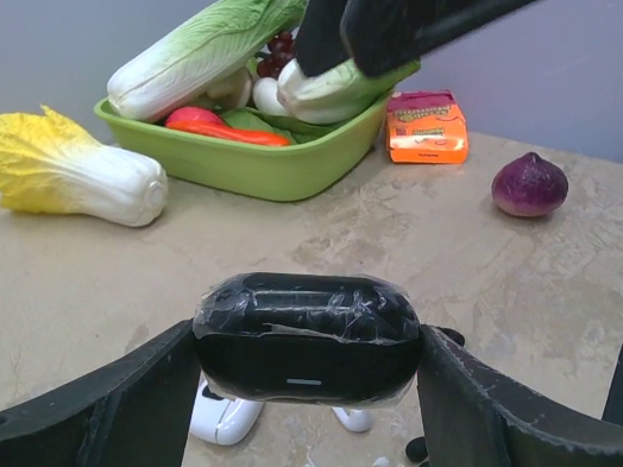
Edge to edge, how wide is the black charging case in centimeters? No need to be exact. Digits only.
Answer: 4
Edge to edge, how wide is the purple onion in centimeters? No need to be exact. Digits only.
Answer: 7
What does the black charging case measure lengthwise in centimeters? No need to be exact. Digits only.
Answer: 6
Which of these is closer to the viewer: the purple onion or the black charging case?
Answer: black charging case
